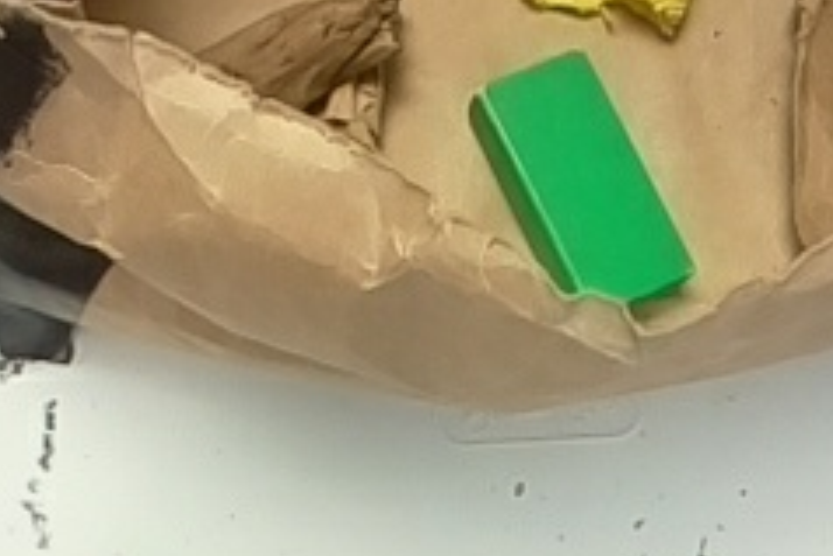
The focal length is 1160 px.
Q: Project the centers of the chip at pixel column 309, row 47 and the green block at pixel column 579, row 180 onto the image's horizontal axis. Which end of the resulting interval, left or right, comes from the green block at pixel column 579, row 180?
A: right
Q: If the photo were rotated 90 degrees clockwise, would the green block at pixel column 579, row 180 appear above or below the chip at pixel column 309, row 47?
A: below
